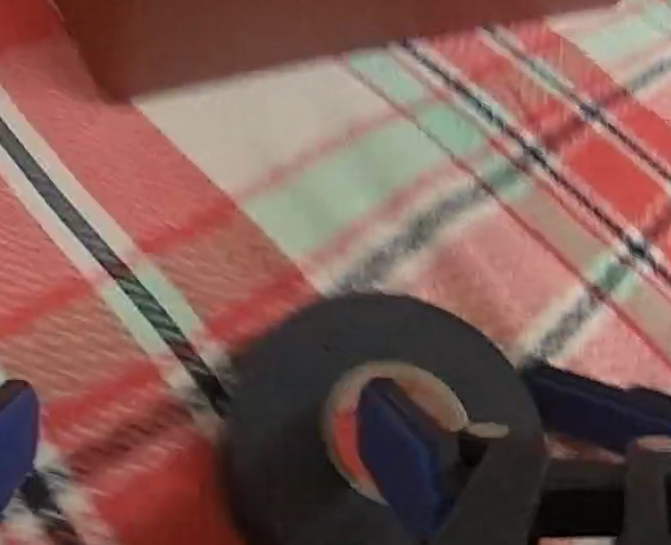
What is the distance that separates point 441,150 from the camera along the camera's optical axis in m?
0.26

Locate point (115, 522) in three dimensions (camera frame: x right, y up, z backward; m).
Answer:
(-0.046, -0.055, -0.159)

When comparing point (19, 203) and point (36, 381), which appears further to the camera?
point (19, 203)

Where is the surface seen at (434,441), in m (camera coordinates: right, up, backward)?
(0.015, -0.024, -0.109)

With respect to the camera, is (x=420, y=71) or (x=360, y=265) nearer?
(x=360, y=265)

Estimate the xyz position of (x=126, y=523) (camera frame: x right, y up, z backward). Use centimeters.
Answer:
(-4.4, -5.5, -16.0)

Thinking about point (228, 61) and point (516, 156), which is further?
point (516, 156)

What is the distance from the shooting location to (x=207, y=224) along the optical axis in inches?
8.35

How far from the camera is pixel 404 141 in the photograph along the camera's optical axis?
25.7 centimetres

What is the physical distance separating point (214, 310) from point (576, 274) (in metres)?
0.12

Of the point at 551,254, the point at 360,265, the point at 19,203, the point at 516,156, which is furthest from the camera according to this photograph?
the point at 516,156

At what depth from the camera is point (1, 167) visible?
7.87 inches

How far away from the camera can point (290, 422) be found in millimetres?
169

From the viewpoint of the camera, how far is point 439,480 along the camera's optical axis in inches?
3.95

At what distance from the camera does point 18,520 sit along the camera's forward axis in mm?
151

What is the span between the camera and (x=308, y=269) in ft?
0.70

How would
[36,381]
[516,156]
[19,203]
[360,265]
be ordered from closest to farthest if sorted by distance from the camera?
[36,381] → [19,203] → [360,265] → [516,156]

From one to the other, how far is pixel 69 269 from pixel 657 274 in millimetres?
192

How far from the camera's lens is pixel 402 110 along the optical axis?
26.7cm

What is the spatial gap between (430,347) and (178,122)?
104 millimetres

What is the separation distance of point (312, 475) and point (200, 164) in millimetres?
103

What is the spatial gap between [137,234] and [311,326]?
0.06 m

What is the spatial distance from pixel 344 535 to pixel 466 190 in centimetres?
13.1
